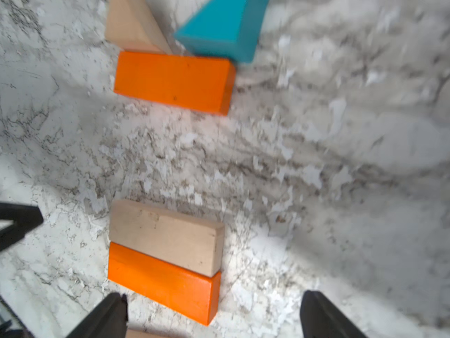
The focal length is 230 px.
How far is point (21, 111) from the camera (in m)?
0.251
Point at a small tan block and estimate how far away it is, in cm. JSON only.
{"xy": [179, 238], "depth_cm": 15.2}
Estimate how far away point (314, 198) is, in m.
0.129
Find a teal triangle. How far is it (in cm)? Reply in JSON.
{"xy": [221, 32], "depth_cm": 11.9}
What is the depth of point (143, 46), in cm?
14.9
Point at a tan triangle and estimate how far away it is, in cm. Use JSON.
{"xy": [131, 28], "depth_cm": 14.5}
